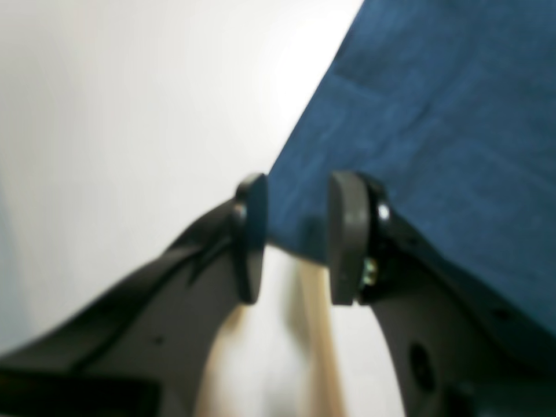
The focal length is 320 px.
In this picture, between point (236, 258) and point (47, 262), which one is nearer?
point (236, 258)

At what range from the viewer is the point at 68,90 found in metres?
0.163

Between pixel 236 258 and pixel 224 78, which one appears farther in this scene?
pixel 224 78

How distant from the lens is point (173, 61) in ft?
0.517

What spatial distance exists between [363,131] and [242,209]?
8.1 centimetres

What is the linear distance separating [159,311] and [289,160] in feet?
0.327

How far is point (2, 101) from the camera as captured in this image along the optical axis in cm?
16.7

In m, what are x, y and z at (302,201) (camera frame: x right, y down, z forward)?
(0.012, -0.003, 0.147)

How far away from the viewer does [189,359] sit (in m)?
0.076

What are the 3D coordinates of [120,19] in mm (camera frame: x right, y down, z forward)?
(-77, -93, 162)

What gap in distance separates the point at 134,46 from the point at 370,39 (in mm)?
115

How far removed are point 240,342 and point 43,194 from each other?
0.394 feet

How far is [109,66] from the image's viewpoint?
161 mm

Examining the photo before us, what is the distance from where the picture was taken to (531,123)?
0.448 feet

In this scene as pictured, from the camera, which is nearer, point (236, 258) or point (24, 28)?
point (236, 258)

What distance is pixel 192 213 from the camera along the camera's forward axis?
153 mm

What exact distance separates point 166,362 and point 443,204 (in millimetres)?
128

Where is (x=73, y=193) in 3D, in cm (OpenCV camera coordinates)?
(-9.9, -0.7, 16.0)

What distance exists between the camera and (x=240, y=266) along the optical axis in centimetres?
9.6

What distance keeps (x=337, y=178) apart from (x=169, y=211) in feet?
0.295

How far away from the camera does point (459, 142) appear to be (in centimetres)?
14.0
